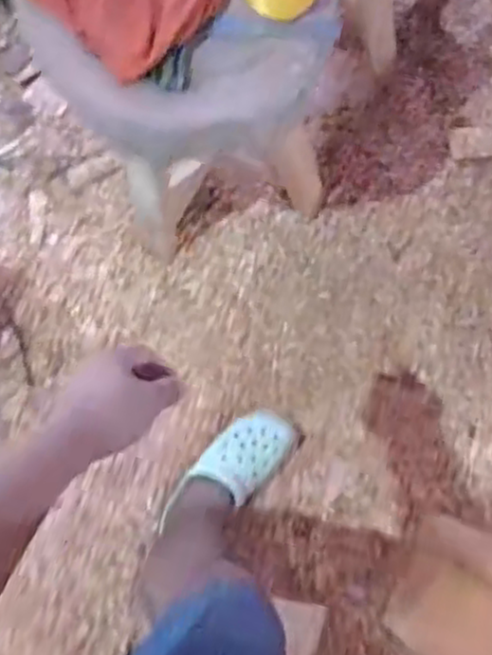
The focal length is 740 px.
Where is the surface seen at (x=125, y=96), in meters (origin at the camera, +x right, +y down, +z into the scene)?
(-0.145, -0.277, 0.871)

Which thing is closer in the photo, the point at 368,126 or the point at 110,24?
the point at 110,24

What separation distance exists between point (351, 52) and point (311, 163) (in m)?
0.300

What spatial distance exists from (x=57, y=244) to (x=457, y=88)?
2.870ft

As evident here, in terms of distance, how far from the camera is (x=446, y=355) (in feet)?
4.473

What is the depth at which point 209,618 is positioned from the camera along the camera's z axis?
0.729m

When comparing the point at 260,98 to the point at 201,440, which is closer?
the point at 260,98

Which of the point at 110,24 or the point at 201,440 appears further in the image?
the point at 201,440

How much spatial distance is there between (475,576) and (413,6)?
1132mm

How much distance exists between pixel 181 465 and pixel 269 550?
0.670ft

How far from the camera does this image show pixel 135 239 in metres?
1.410

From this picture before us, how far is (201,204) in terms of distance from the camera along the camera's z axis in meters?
1.400

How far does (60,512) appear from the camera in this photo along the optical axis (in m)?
1.349

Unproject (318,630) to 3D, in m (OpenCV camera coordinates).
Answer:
(0.123, 0.489, 1.286)

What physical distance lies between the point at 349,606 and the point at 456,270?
0.616 metres

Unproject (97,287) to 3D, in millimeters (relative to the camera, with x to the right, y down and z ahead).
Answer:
(-276, -78, 1416)

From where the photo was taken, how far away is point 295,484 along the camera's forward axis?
1321mm

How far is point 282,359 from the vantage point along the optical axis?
137.4 centimetres

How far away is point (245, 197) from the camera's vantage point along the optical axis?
4.673 ft

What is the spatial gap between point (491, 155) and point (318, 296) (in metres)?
0.462

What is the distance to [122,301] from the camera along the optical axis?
55.47 inches
